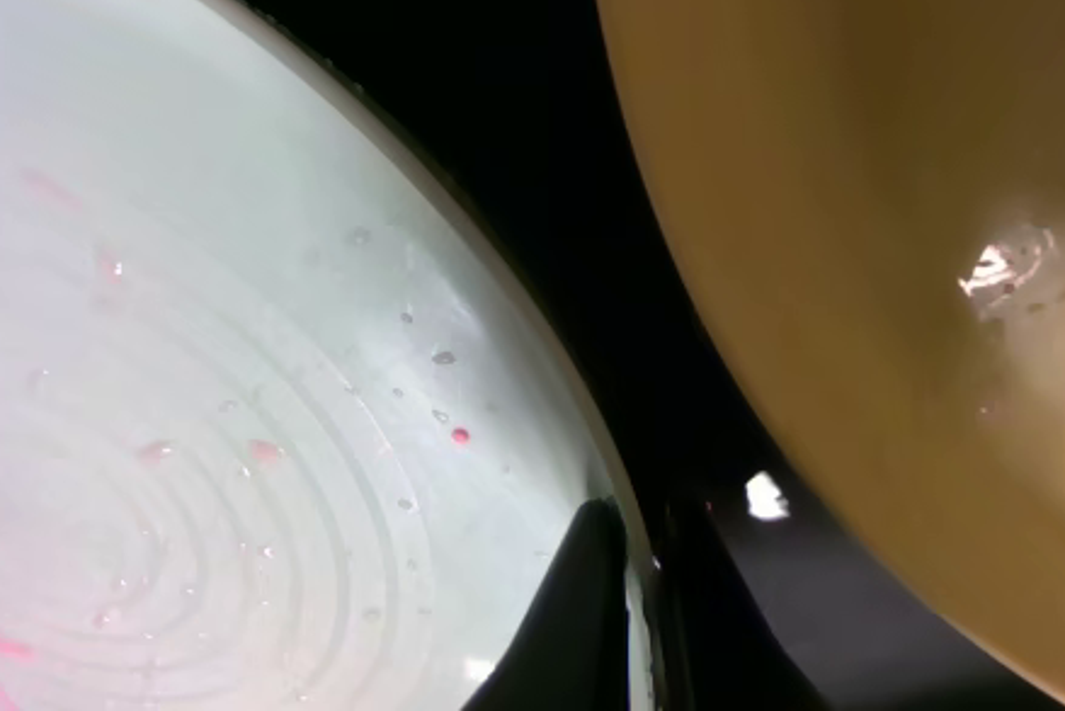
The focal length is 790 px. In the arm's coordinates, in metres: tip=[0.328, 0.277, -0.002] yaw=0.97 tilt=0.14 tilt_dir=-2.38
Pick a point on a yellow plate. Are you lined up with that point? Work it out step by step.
Yellow plate: at (1015, 154)
Where the gripper would land: (624, 523)
Error right in the image ≈ 0.038 m
Error up in the image ≈ 0.049 m
Image right, in the arm's axes = (cos(yaw), sin(yaw)) = (cos(0.97), sin(0.97)) = (0.565, 0.825)
Image up, in the arm's axes = (-sin(yaw), cos(yaw)) = (-0.825, 0.565)
Move = error right × image right + error up × image up = 0.038 × (0.565, 0.825) + 0.049 × (-0.825, 0.565) = (-0.019, 0.059) m
Target = tip + move = (0.328, 0.277) + (-0.019, 0.059) = (0.309, 0.336) m
Distance to move = √((-0.019)² + 0.059²) = 0.062 m
Lined up (within 0.02 m)? 0.062 ≥ 0.02, so no
